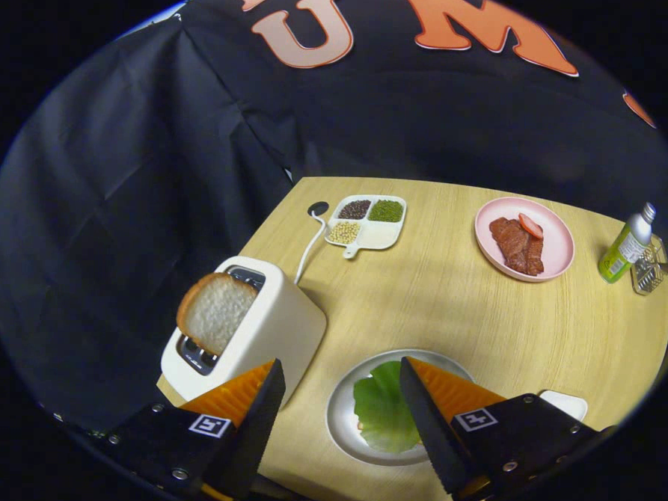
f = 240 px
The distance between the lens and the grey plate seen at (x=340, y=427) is 0.241m.
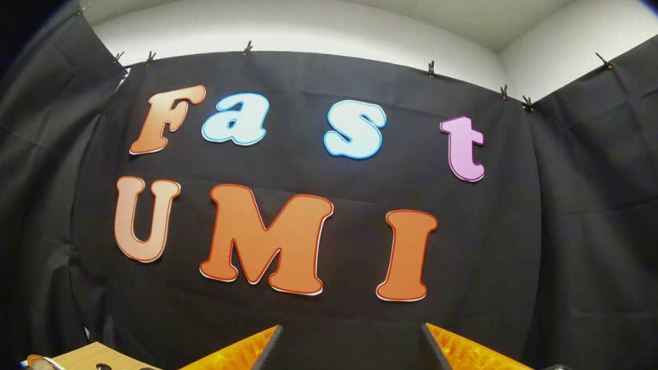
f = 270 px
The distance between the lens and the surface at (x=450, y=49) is 1.634m.
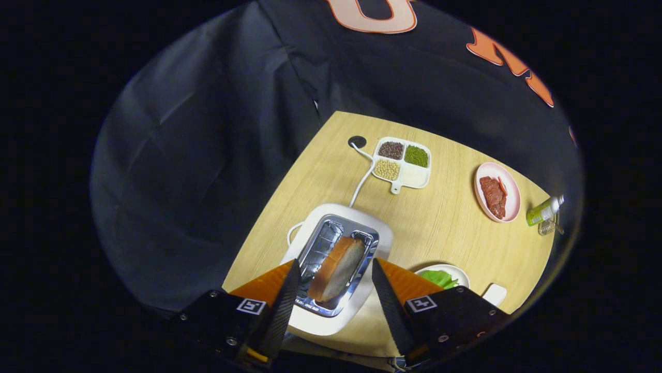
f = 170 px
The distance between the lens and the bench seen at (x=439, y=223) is 0.342m.
